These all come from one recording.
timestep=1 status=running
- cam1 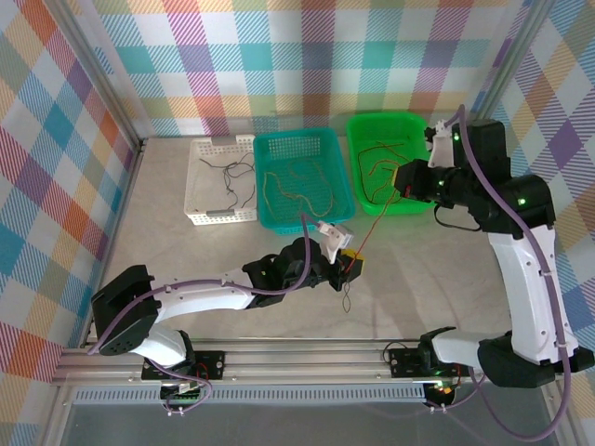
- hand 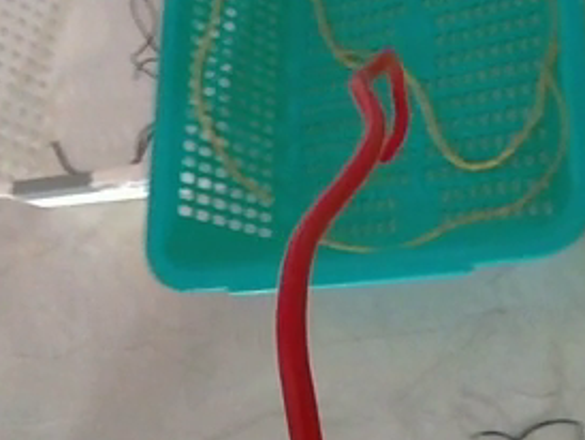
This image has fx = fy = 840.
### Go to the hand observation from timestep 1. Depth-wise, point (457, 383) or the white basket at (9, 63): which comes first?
It looks like point (457, 383) is nearer.

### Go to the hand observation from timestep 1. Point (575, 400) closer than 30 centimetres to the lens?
Nope

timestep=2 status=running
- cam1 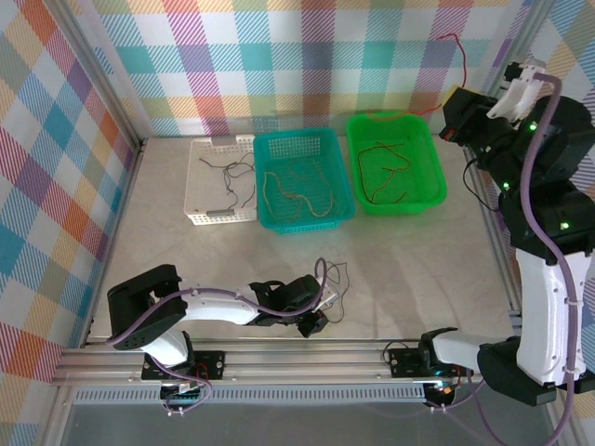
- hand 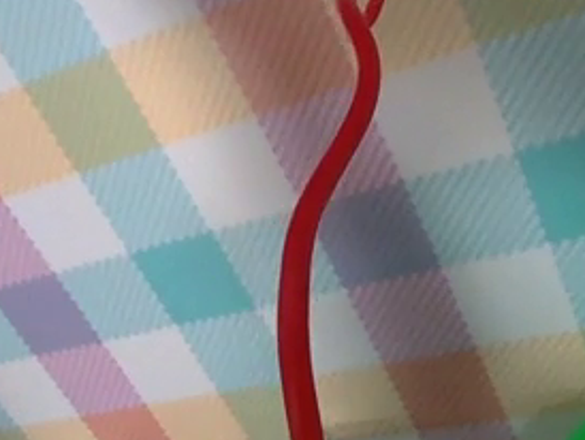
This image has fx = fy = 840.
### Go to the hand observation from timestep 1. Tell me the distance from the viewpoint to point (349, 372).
Somewhere near 53 centimetres.

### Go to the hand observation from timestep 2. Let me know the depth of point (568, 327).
Looks like 69 centimetres.

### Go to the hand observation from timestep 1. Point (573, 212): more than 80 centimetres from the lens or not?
Nope

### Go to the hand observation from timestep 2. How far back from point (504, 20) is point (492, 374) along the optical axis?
Point (492, 374) is 18 centimetres farther back.

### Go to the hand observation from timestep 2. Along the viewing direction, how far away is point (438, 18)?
About 56 centimetres from the camera.

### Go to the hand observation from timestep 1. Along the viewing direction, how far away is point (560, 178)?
Looks like 47 centimetres.

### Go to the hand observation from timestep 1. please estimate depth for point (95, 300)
The depth is 66 centimetres.

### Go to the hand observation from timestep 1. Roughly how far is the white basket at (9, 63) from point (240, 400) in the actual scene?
Roughly 34 centimetres.

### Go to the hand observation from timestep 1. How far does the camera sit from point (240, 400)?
The depth is 57 centimetres.

